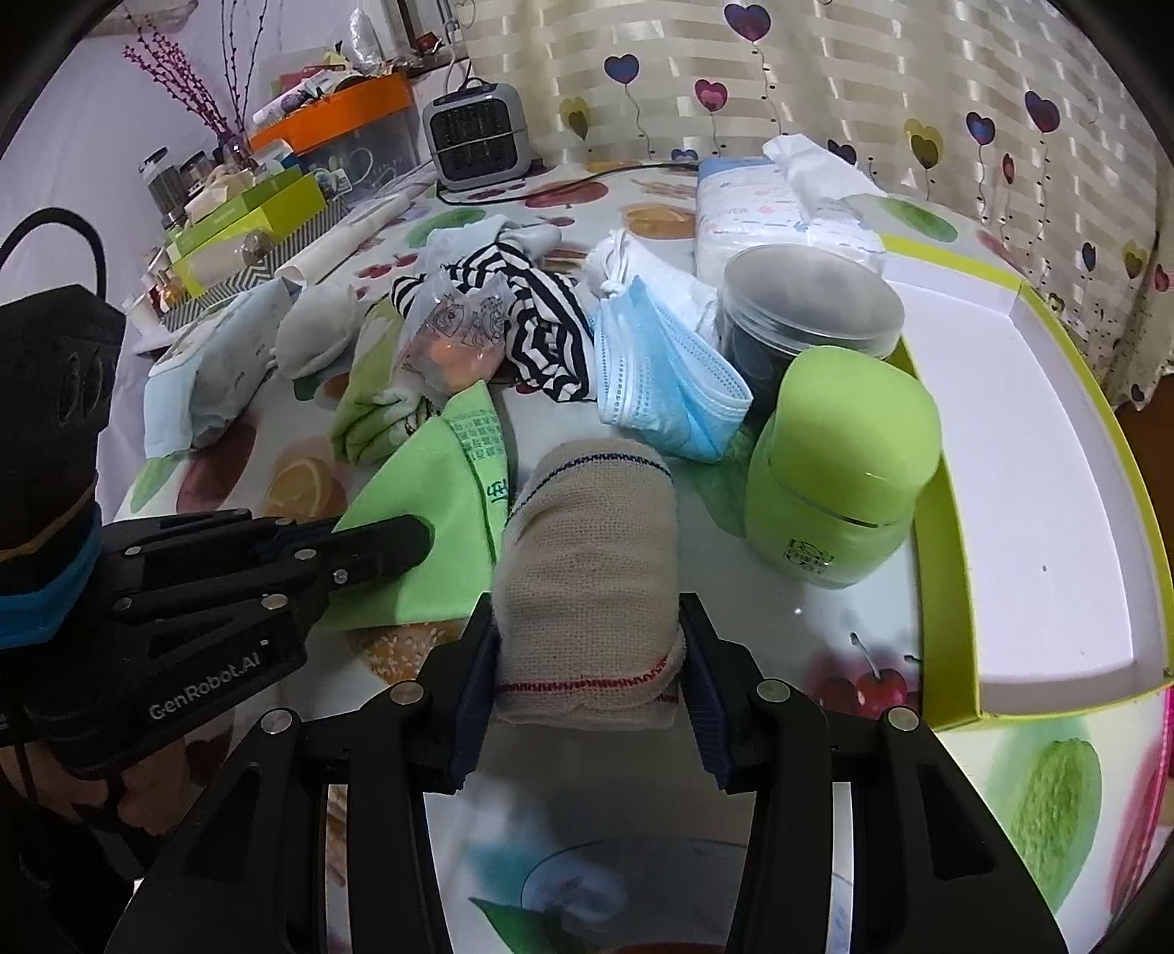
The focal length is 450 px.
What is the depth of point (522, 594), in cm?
9.9
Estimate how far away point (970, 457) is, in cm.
14.6
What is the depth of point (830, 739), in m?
0.064
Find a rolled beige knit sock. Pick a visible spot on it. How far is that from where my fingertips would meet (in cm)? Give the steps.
Where the fingertips would meet: at (587, 617), depth ~ 12.9 cm
Rolled beige knit sock: at (587, 543), depth ~ 10.1 cm
Ahead = object depth - fingertip depth = 10.1 - 12.9 = -2.8 cm
Right of the fingertips ~ 0.0 cm
Down from the fingertips ~ -2.5 cm
Straight-line distance = sqrt(ahead**2 + right**2 + down**2) = sqrt((-2.8)**2 + 0.0**2 + (-2.5)**2) = 3.8 cm
